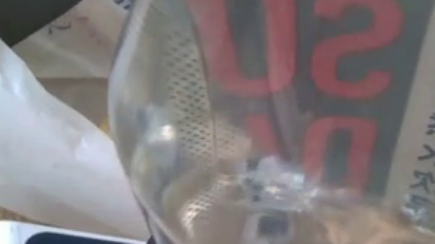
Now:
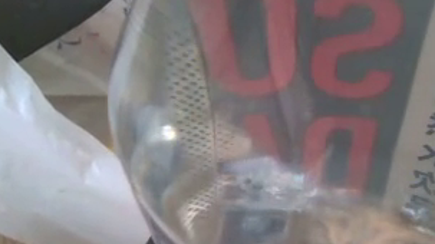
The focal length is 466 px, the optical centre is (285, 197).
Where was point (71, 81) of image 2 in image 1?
[61, 64]
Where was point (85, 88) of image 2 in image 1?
[75, 70]
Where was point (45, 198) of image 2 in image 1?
[40, 172]
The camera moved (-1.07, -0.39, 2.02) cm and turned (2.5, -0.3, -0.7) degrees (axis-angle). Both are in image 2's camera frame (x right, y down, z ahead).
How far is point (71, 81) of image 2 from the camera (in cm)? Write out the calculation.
In image 1: (61, 64)
Lens distortion: small
Without the rotation = (61, 64) rotated by (-2.5, 0.3, 0.7) degrees = (68, 83)
Shift in x = 68 - 71 = -3 px, too small to triangulate
Depth by eye: about 29.3 cm
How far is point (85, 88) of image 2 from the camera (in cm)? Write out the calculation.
In image 1: (75, 70)
Lens distortion: small
Without the rotation = (75, 70) rotated by (-2.5, 0.3, 0.7) degrees = (82, 89)
Shift in x = 82 - 85 = -3 px, too small to triangulate
Depth by eye: about 30.0 cm
